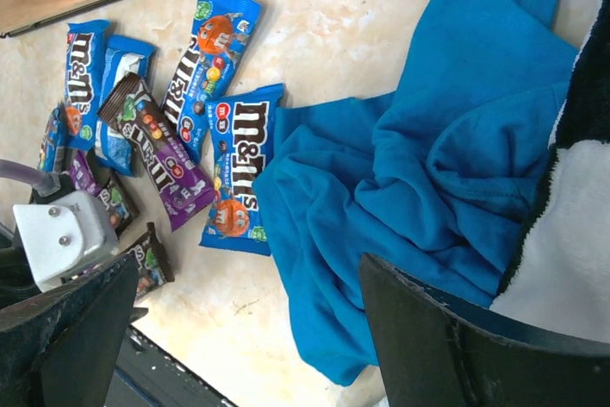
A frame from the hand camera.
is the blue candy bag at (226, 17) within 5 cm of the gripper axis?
yes
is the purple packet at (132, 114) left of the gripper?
yes
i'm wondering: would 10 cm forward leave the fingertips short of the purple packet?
yes
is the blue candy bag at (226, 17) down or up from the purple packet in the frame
up
